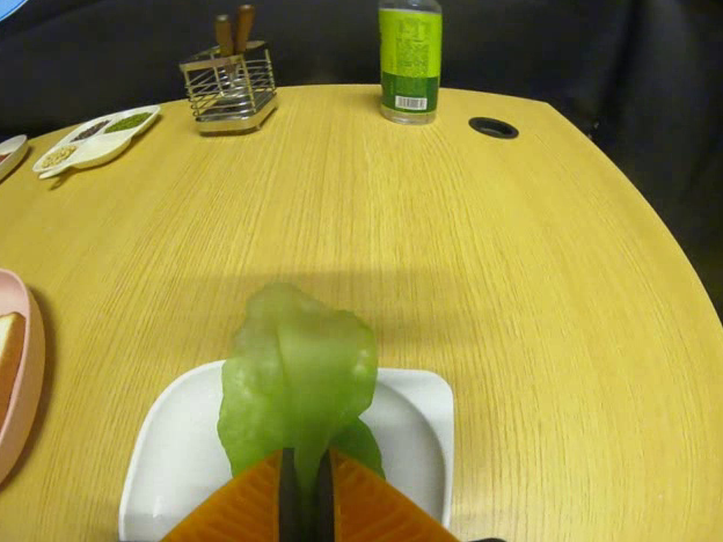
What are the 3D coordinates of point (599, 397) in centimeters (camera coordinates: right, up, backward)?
(13.3, -7.3, -16.8)

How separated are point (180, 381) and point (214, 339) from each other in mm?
35

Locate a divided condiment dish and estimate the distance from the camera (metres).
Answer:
(97, 139), 0.376 metres

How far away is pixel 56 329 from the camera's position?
0.625ft

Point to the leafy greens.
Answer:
(297,372)

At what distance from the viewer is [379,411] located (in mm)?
163

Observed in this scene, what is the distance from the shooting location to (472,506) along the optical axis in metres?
0.13

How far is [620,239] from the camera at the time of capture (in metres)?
0.26

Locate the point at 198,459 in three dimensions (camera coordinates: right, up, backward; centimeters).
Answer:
(-7.1, -9.6, -13.9)

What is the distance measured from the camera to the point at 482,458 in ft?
0.49

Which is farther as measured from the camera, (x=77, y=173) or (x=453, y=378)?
(x=77, y=173)

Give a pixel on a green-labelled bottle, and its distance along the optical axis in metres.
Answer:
(410, 42), 0.303 metres

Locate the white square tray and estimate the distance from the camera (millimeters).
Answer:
[181,455], 139 millimeters

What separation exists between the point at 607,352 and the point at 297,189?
0.26m

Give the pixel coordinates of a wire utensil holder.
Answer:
(231,86)

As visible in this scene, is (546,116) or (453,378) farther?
(546,116)

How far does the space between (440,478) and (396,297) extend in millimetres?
115

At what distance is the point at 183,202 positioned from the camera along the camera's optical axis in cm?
28.6

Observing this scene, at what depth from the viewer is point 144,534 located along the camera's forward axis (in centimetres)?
10.5

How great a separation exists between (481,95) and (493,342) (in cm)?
46.0

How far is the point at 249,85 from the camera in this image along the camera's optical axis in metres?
0.34

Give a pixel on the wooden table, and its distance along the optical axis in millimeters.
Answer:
(488, 280), 225 millimeters

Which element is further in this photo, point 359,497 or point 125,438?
point 125,438
